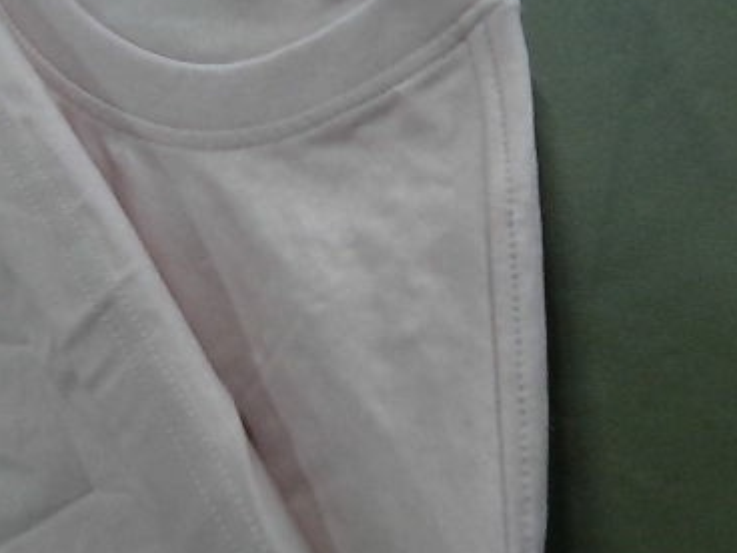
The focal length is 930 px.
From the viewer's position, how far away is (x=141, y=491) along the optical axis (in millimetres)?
218

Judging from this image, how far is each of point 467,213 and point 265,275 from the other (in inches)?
1.97

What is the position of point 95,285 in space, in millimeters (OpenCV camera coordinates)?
(-66, 2, 225)

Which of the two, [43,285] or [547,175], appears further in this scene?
[43,285]

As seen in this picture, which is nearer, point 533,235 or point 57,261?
point 533,235

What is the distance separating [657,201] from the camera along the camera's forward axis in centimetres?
20.3

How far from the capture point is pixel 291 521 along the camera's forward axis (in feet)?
0.684

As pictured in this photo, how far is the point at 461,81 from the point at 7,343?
0.419 ft

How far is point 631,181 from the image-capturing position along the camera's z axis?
20.4cm

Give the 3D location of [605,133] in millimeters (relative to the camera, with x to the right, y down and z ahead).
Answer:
(53, -32, 207)

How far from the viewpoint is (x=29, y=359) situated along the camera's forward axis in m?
0.229

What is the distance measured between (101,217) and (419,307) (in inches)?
3.20

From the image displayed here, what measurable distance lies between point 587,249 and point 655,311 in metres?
0.020

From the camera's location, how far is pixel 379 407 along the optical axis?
0.690ft

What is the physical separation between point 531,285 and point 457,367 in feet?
0.081

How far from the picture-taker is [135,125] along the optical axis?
23.2 centimetres

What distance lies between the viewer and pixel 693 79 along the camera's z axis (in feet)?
0.670

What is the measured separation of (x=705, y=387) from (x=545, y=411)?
3.4 cm

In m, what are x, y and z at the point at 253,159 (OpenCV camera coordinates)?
(-0.028, -0.028, 0.224)

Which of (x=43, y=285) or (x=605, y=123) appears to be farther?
(x=43, y=285)

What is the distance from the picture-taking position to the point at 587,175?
0.207 m
